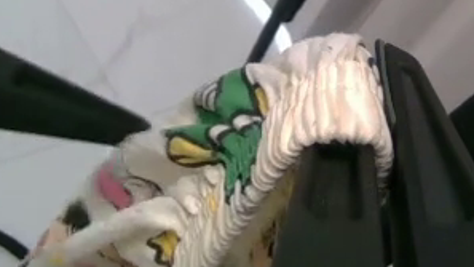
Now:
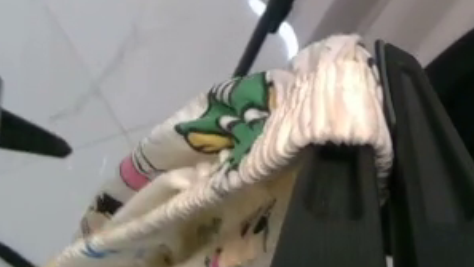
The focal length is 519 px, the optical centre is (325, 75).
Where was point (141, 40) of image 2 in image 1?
[149, 26]
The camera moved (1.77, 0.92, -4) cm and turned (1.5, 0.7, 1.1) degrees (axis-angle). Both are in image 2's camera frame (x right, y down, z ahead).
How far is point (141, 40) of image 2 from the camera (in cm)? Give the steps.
In image 1: (149, 26)
Lens distortion: small
With the camera's turn undone = (149, 26) rotated by (-1.5, -0.7, -1.1) degrees = (141, 43)
Parallax in y = 43 − 40 = 3 px, too small to triangulate
Estimated depth ≈ 131.3 cm
